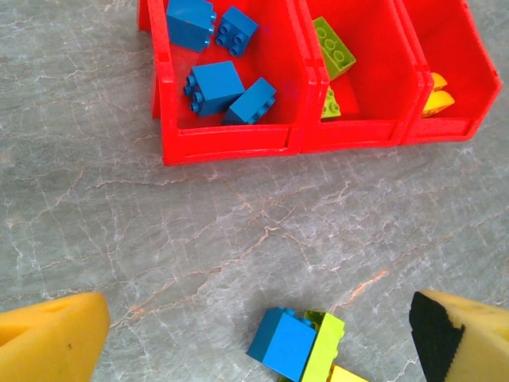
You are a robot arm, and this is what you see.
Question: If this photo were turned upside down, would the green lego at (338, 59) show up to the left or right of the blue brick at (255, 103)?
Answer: left

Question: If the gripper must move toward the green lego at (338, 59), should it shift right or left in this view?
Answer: right

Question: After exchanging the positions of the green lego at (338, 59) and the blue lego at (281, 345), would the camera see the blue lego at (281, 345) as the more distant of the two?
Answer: yes

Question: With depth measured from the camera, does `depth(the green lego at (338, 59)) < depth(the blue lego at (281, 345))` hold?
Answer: no

